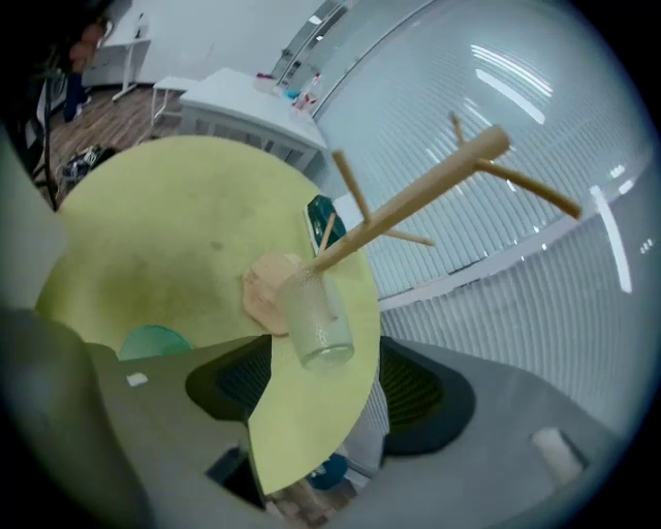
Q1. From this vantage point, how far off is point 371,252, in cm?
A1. About 54.0 cm.

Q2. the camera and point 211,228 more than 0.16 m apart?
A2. Yes.

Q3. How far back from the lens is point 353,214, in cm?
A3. About 37.0 cm.

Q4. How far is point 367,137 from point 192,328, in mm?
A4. About 766 mm.

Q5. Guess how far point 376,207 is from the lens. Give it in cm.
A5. About 51.8 cm.

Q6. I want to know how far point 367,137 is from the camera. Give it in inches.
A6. About 20.5 in.

